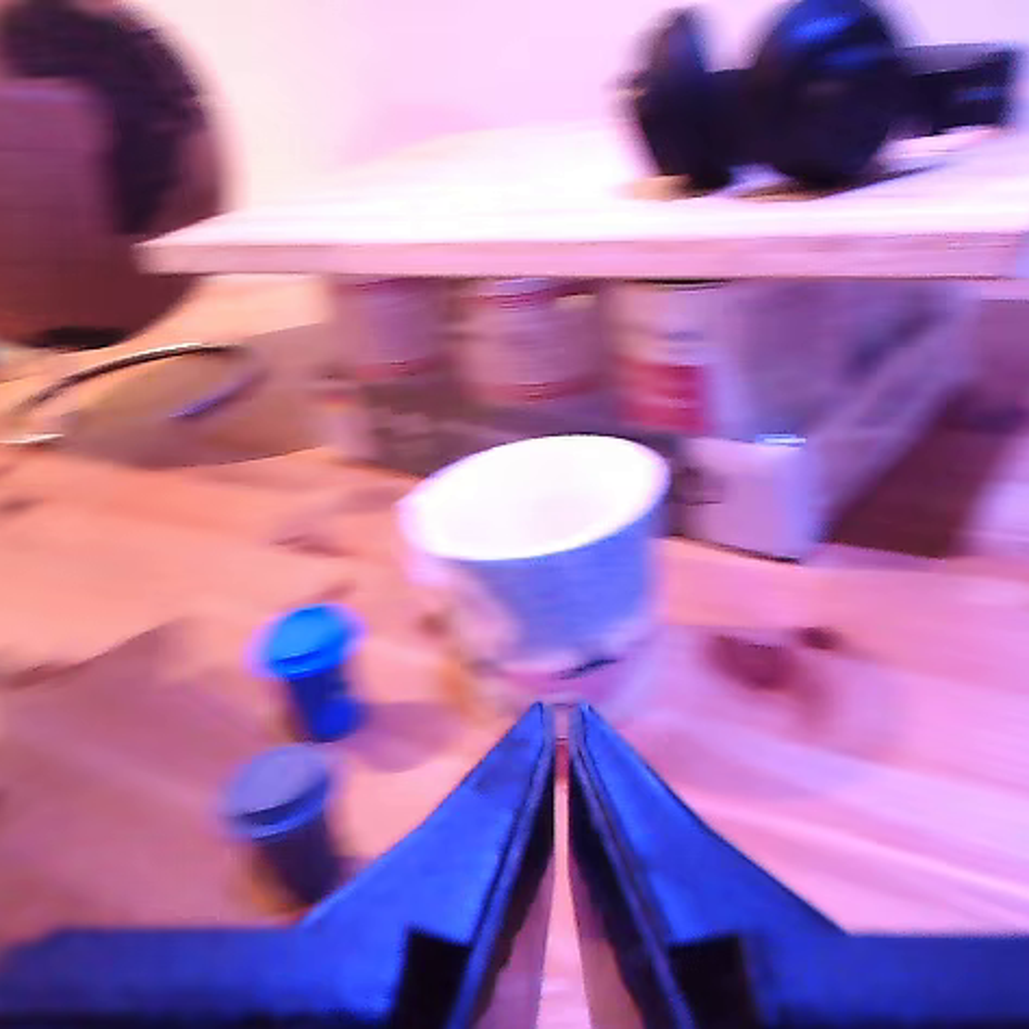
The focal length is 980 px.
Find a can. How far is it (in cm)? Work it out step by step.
Pixel: (532, 352)
Edge pixels: (456, 344), (602, 344)
Span in pixels = 602 - 456 = 146 px
Real span ≈ 7.7 cm
Distance from the camera = focal length · real span / span in pixels = 980 · 7.7 / 146 = 51.7 cm
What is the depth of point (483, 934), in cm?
7.9
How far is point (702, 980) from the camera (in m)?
0.064
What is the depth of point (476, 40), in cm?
95.3
